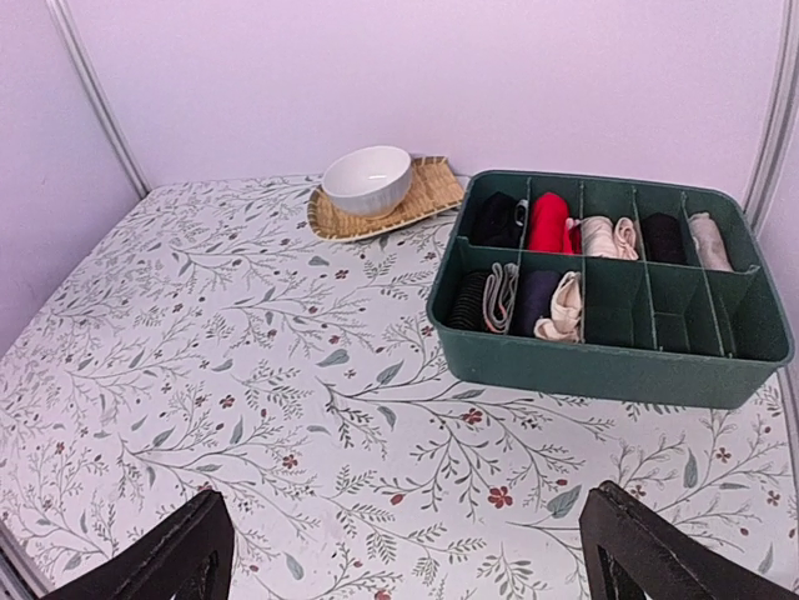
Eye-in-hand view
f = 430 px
How far does the camera sit from the cloth located at 501,284? Reply in plain English.
Answer: 36.5 cm or so.
Quick one: lateral offset from the jaws to the cloth located at 501,284? Reply in plain English.
Answer: Should be 8.7 cm to the right.
